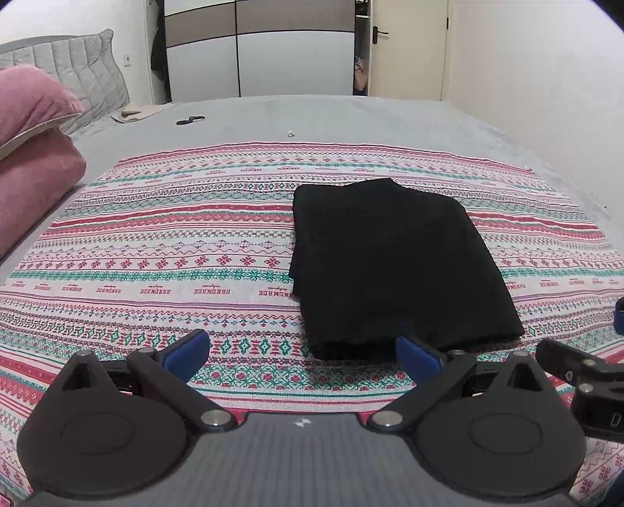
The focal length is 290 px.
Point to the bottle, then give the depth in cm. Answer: Not found
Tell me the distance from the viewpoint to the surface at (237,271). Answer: Approx. 28.5 centimetres
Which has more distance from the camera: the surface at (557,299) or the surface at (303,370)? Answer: The surface at (557,299)
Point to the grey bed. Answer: (351,121)
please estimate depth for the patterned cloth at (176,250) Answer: Approx. 31.8 centimetres
